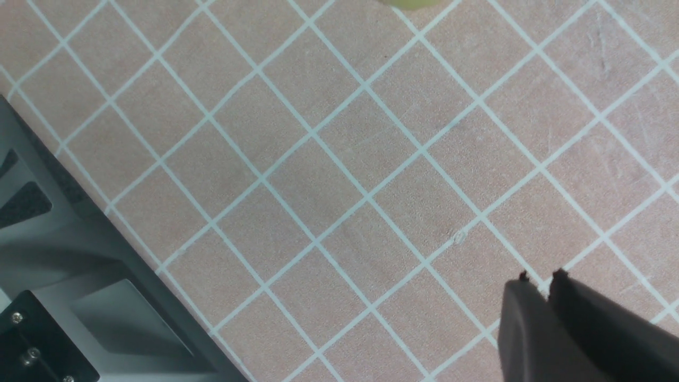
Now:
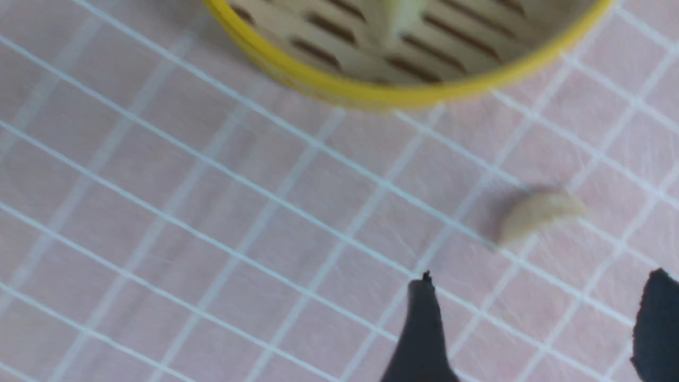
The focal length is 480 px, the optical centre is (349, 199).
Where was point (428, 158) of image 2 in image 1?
out of view
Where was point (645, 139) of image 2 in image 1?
out of view
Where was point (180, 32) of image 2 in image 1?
out of view
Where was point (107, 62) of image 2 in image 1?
out of view
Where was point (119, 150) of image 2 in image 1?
out of view
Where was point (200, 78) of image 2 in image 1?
out of view
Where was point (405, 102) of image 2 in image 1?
out of view
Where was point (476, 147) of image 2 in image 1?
out of view
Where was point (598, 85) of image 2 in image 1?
out of view
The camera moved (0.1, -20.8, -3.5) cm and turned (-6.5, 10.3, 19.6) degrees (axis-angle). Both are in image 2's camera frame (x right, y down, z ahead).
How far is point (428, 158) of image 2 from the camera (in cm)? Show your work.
Same point in image 1: out of view, so can't triangulate
Depth ≈ 27.8 cm
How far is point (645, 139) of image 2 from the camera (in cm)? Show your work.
Same point in image 1: out of view, so can't triangulate
Depth ≈ 28.6 cm
